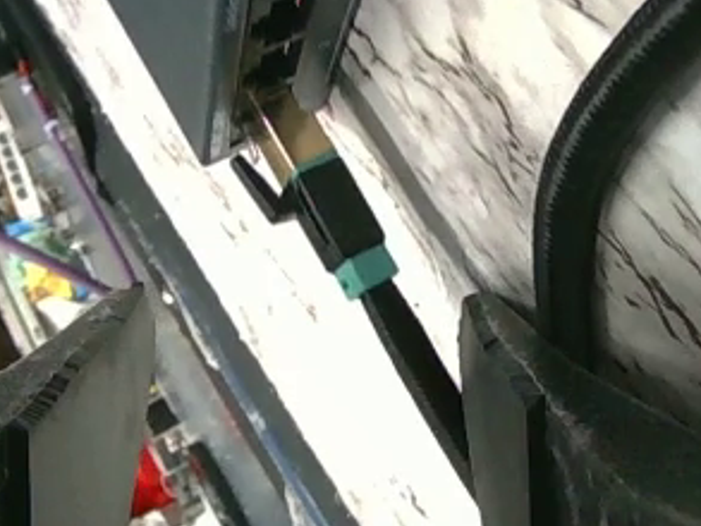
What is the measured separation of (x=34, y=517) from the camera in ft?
0.296

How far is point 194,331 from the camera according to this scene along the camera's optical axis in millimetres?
457

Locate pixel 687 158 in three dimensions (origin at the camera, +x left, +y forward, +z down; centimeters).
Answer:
(-3.3, 9.1, -1.0)

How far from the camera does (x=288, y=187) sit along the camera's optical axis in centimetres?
14.3

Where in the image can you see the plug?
(331,218)

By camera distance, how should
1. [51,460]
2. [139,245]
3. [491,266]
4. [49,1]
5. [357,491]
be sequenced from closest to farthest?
[51,460]
[491,266]
[357,491]
[49,1]
[139,245]

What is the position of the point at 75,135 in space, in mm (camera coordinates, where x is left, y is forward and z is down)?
(142, 478, -66)

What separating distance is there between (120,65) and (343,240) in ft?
0.718

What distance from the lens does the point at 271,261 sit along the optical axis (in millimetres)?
268

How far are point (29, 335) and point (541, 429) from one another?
2.280 m

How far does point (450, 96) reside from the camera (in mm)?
127

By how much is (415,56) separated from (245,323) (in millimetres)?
231

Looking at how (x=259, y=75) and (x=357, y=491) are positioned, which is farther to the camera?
(x=357, y=491)

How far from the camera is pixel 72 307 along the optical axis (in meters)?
2.263

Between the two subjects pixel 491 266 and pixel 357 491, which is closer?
pixel 491 266

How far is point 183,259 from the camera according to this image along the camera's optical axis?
1.360 ft

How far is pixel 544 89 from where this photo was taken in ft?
0.349

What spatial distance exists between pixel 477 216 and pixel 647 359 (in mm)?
34
